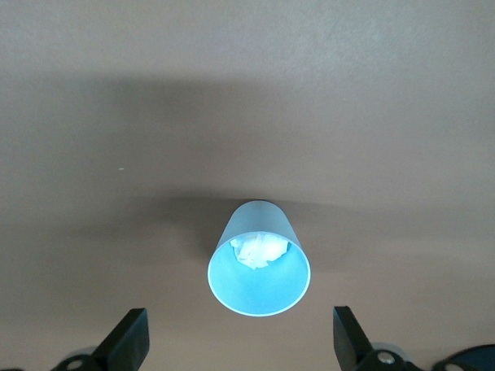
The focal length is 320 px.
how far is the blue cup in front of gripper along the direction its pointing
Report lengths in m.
roughly 0.097 m
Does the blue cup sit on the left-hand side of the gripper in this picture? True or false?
false
